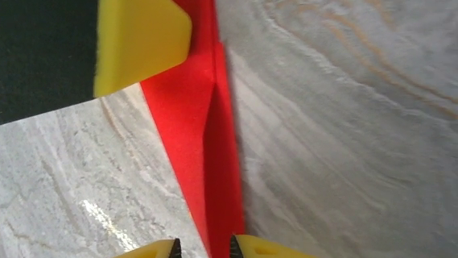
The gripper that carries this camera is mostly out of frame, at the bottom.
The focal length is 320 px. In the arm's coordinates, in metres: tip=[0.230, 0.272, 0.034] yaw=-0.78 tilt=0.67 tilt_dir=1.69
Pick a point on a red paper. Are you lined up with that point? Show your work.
Red paper: at (188, 97)
Spot straight below the gripper: (235, 230)
Error right in the picture ≈ -0.016 m
Error up in the picture ≈ 0.047 m
Picture right, in the arm's axes = (cos(yaw), sin(yaw)) = (cos(-0.78), sin(-0.78)) = (0.711, -0.703)
Picture up, in the arm's axes = (-sin(yaw), cos(yaw)) = (0.703, 0.711)
Move = error right × picture right + error up × picture up = -0.016 × (0.711, -0.703) + 0.047 × (0.703, 0.711) = (0.022, 0.045) m
Goal = tip + move = (0.230, 0.272) + (0.022, 0.045) = (0.252, 0.317) m
Distance to move = √(0.022² + 0.045²) = 0.050 m
Lined up (within 0.02 m)? 0.050 ≥ 0.02, so no
